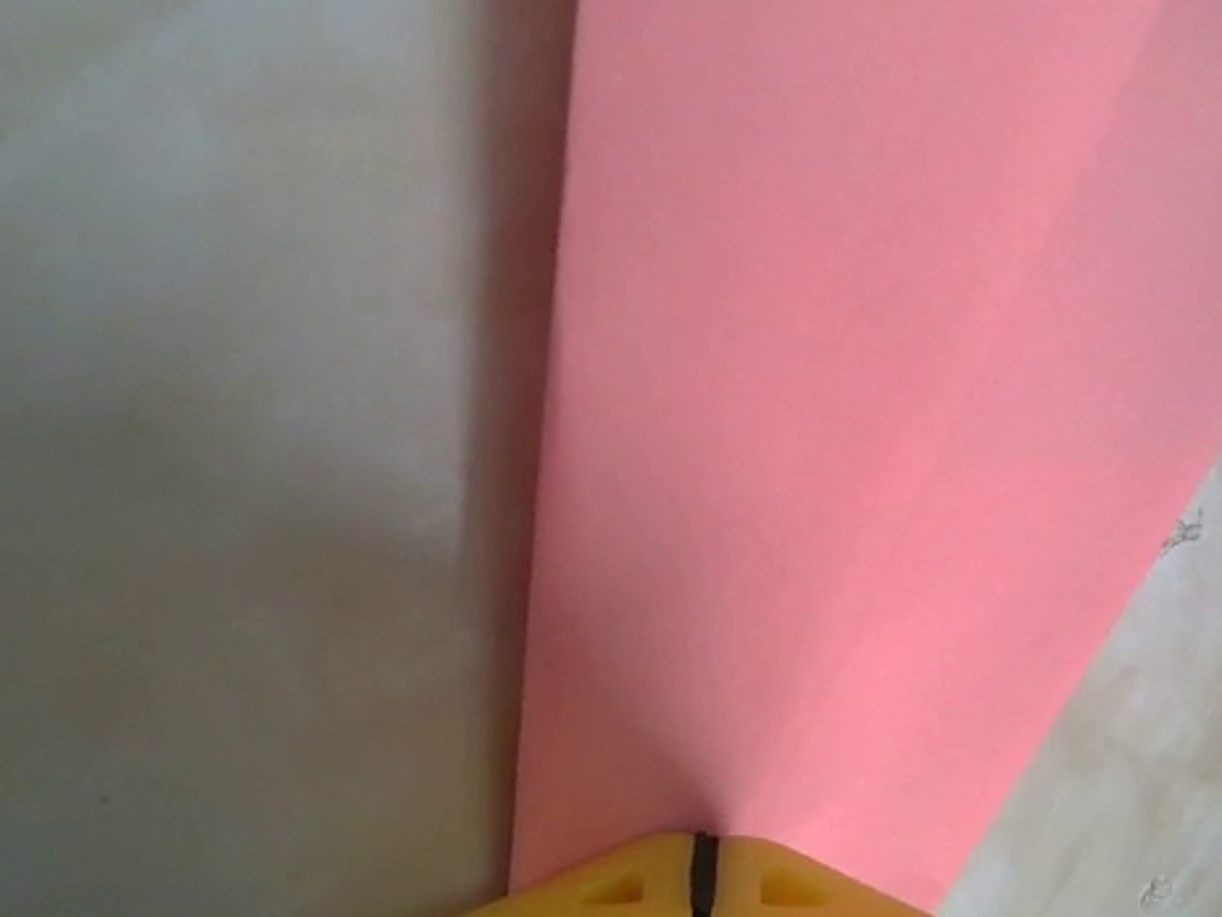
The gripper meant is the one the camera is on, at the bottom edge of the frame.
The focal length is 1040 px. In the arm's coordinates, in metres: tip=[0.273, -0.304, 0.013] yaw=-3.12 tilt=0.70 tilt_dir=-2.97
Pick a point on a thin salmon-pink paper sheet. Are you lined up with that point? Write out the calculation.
Thin salmon-pink paper sheet: at (915, 138)
Going straight down, the gripper lands at: (684, 880)
Error right in the picture ≈ 0.022 m
Error up in the picture ≈ 0.065 m
Picture right, in the arm's axes = (cos(yaw), sin(yaw)) = (cos(-3.12), sin(-3.12)) = (-1.000, -0.022)
Picture up, in the arm's axes = (-sin(yaw), cos(yaw)) = (0.022, -1.000)
Move = error right × picture right + error up × picture up = 0.022 × (-1.000, -0.022) + 0.065 × (0.022, -1.000) = (-0.021, -0.065) m
New position = tip + move = (0.273, -0.304) + (-0.021, -0.065) = (0.252, -0.369) m
Distance to move = √((-0.021)² + (-0.065)²) = 0.068 m
Lined up (within 0.02 m)? 0.068 ≥ 0.02, so no
